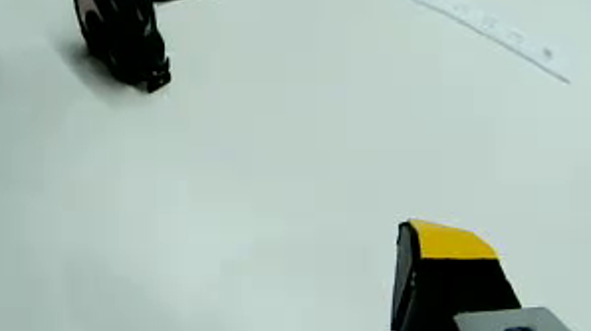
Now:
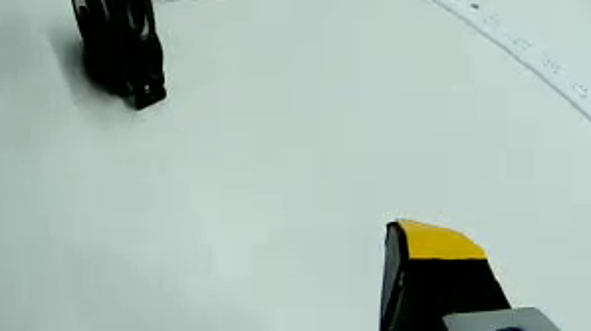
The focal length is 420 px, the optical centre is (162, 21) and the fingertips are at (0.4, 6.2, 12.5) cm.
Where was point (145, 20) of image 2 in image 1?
[148, 18]
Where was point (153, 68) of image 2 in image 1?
[158, 57]
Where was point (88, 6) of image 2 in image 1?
[98, 9]
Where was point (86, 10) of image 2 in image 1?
[95, 13]
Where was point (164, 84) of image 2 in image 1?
[169, 70]
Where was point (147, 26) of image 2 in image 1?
[150, 23]
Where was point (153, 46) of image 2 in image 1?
[156, 40]
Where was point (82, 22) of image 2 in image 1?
[86, 27]
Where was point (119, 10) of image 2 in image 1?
[129, 9]
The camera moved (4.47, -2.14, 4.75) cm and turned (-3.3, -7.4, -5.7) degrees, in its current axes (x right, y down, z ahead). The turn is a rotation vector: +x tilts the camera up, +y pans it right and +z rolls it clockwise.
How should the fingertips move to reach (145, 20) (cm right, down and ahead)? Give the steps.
In image 1: (148, 18)
Lens distortion: small
With the camera's turn undone = (148, 18) rotated by (3.3, 7.4, 5.7) degrees = (204, -5)
Disparity in x = 204 − 145 = 59 px
Pixels from centre = 204 − 162 = 42 px
Depth = (focal length × move right − pixels from centre × move ahead) ÷ disparity = (420 × 4.47 − 42 × 4.75) ÷ 59 = (1877.4 − 199.5) ÷ 59 = 1677.9 ÷ 59 = 28.4 cm
Right of the camera = (x − centre x) × depth ÷ focal length = (145 − 162) × 28.4 ÷ 420 = -1.1 cm
Down from the camera = (y − centre y) × depth ÷ focal length = (20 − 21) × 28.4 ÷ 420 = -0.1 cm
From the fingertips = (right, down, depth) − fingertips = (-1.1, -0.1, 28.4) − (0.4, 6.2, 12.5) = (-1.5, -6.3, 15.9) cm
Would closing now pinch that exact spot? no
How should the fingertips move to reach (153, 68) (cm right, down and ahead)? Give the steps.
In image 1: (158, 57)
Lens distortion: small
With the camera's turn undone = (158, 57) rotated by (3.3, 7.4, 5.7) degrees = (210, 35)
Disparity in x = 210 − 153 = 57 px
Pixels from centre = 210 − 162 = 48 px
Depth = (focal length × move right − pixels from centre × move ahead) ÷ disparity = (420 × 4.47 − 48 × 4.75) ÷ 57 = (1877.4 − 228) ÷ 57 = 1649.4 ÷ 57 = 28.9 cm
Right of the camera = (x − centre x) × depth ÷ focal length = (153 − 162) × 28.9 ÷ 420 = -0.6 cm
Down from the camera = (y − centre y) × depth ÷ focal length = (68 − 21) × 28.9 ÷ 420 = 3.2 cm
From the fingertips = (right, down, depth) − fingertips = (-0.6, 3.2, 28.9) − (0.4, 6.2, 12.5) = (-1.0, -3.0, 16.4) cm
Would closing now pinch that exact spot? no
